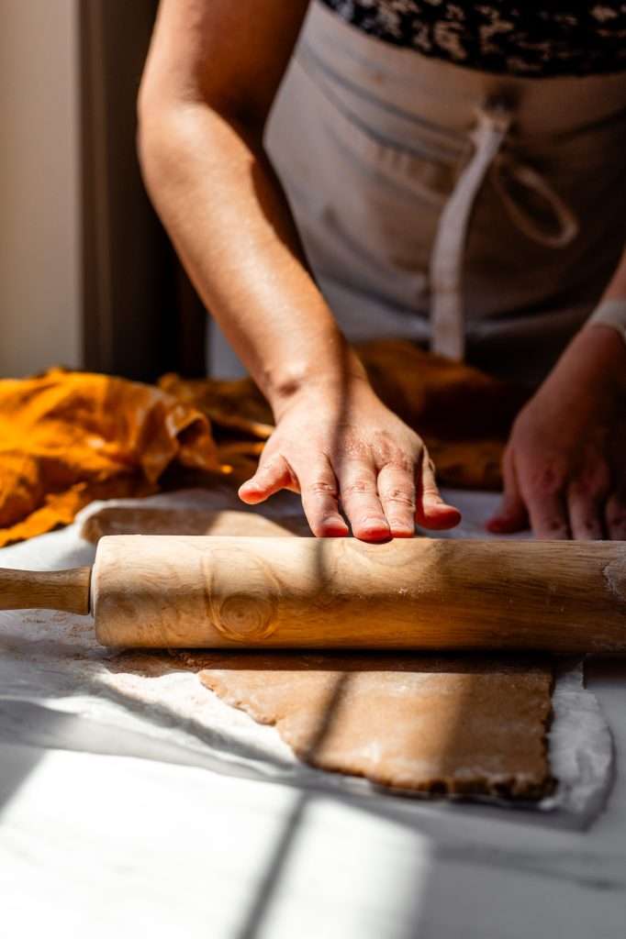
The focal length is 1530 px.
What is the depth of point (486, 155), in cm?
122.7
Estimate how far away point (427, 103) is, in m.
1.23
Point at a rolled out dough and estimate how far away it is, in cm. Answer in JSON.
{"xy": [376, 694], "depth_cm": 78.3}
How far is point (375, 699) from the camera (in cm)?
77.9
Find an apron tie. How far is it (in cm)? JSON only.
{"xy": [462, 215], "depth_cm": 122.5}
